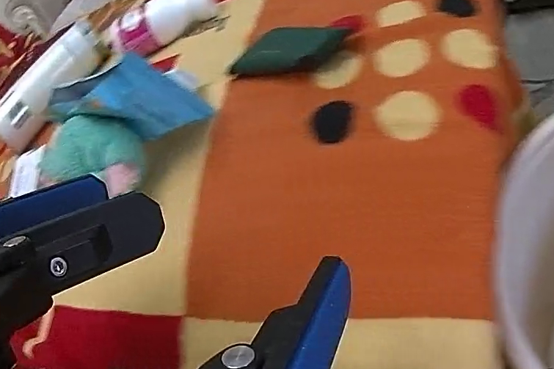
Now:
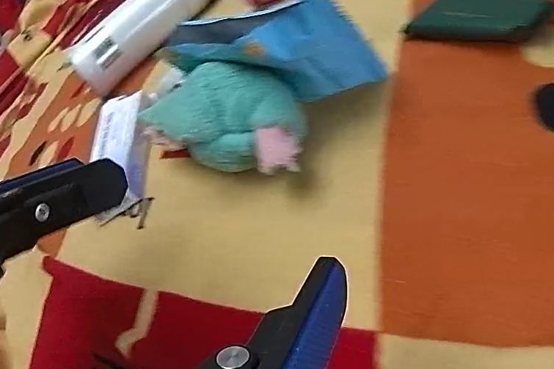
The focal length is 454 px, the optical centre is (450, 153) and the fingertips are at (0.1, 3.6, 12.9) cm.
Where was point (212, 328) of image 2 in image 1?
[85, 327]
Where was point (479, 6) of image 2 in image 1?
[284, 43]
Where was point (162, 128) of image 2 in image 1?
[46, 173]
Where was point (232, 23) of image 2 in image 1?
[82, 84]
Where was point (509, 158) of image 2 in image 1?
[287, 170]
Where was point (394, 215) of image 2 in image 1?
[202, 226]
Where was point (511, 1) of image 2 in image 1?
[310, 34]
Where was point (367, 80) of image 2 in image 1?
[195, 117]
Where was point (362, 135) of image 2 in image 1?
[189, 163]
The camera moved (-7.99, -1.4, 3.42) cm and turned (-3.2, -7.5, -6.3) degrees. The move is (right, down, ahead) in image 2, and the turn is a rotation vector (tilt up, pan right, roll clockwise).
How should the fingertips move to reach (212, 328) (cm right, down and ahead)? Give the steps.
Match in image 1: (85, 327)
Lens distortion: too large to triangulate
Depth by eye ≈ 17.3 cm
Right of the camera ≈ -10.8 cm
Down from the camera ≈ 7.8 cm
From the fingertips = (right, down, depth) - fingertips = (-10.8, 7.8, 17.3) - (0.1, 3.6, 12.9) = (-10.9, 4.2, 4.4) cm
Would the fingertips close on that exact spot? no
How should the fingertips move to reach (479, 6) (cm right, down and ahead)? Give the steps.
Match in image 1: (284, 43)
Lens distortion: too large to triangulate
Depth by eye ≈ 25.4 cm
Right of the camera ≈ 1.7 cm
Down from the camera ≈ -8.5 cm
From the fingertips = (right, down, depth) - fingertips = (1.7, -8.5, 25.4) - (0.1, 3.6, 12.9) = (1.6, -12.1, 12.5) cm
Would the fingertips close on that exact spot? no
